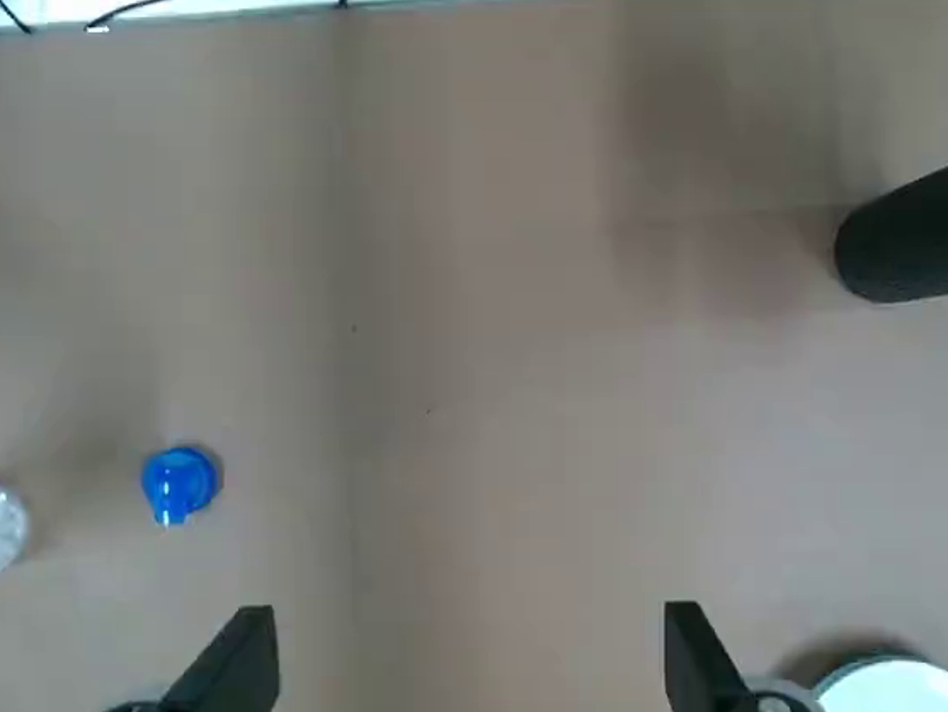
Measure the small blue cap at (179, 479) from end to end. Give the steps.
Actual size ≈ 6.2 cm
Endpoints: (167, 450), (193, 511)
Size in pixels = √((193 - 167)² + (511 - 450)²) = 66 px
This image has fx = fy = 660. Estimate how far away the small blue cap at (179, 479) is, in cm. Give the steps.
Distance from the camera = focal length · actual size / size in pixels = 660 · 6.2 / 66 = 62.0 cm
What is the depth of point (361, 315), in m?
0.621
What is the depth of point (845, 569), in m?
0.626
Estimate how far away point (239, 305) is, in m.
0.620
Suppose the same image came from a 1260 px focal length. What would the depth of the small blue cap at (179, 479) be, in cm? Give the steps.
Distance from the camera = focal length · actual size / size in pixels = 1260 · 6.2 / 66 = 118.4 cm
